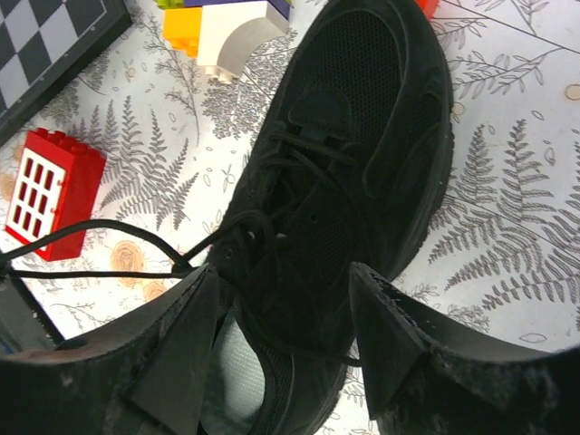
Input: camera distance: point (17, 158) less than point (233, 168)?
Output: No
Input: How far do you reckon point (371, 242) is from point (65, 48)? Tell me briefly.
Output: As the crow flies, point (371, 242) to point (65, 48) is 30.6 cm.
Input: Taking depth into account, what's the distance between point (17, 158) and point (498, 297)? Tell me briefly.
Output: Point (17, 158) and point (498, 297) are 43.8 cm apart.
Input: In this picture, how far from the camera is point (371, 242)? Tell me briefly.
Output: From the lens, point (371, 242) is about 18.4 cm away.
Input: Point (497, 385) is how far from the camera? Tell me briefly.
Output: The z-distance from the camera to point (497, 385) is 4.7 cm.
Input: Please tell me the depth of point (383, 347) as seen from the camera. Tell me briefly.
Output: The estimated depth of point (383, 347) from the camera is 9.8 cm.
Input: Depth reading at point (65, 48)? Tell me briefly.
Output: The z-distance from the camera to point (65, 48) is 32.4 cm.
